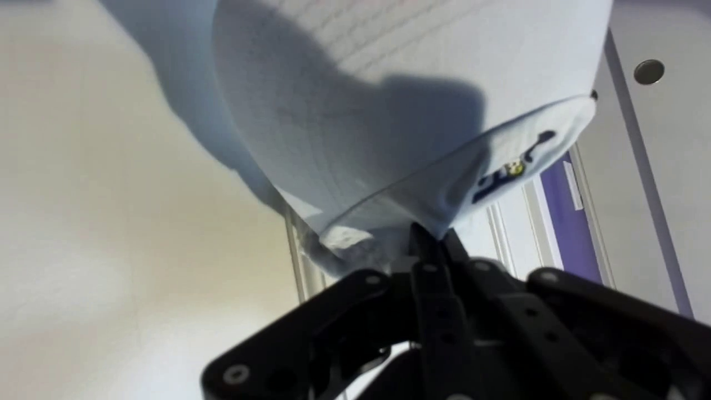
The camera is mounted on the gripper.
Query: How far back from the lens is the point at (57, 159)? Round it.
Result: Looks like 18 centimeters.
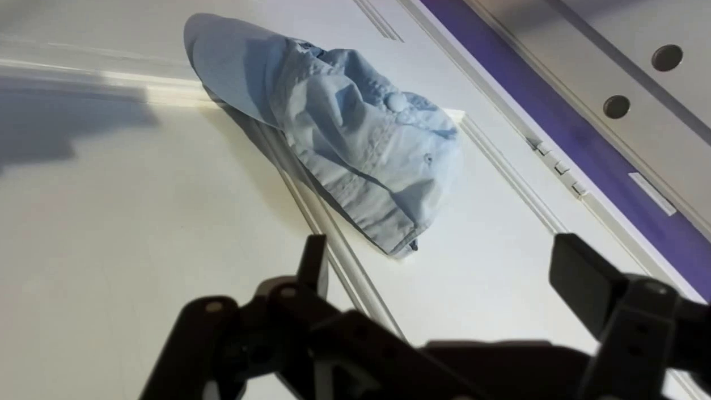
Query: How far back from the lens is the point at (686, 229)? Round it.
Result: Looks like 88 centimeters.
